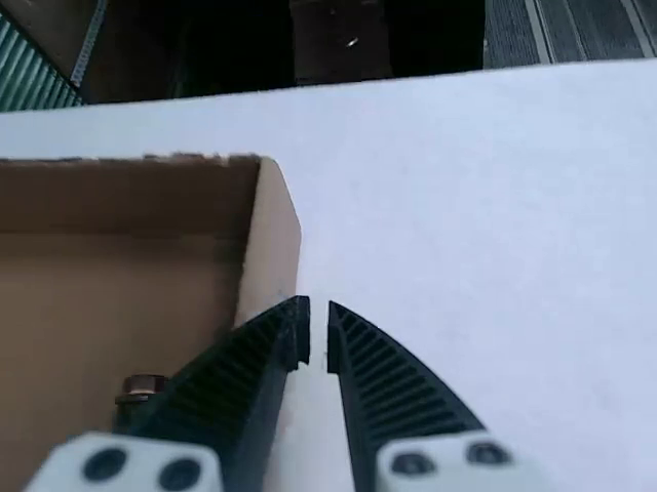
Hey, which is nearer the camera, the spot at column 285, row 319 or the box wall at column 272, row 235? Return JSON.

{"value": "spot at column 285, row 319"}

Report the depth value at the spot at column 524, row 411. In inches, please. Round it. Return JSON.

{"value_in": 6}

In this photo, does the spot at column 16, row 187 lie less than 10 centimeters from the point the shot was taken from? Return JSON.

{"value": false}

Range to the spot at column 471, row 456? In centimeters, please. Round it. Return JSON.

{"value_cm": 8}

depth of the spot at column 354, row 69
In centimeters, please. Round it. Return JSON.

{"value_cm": 102}

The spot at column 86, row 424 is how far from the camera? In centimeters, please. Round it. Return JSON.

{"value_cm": 17}

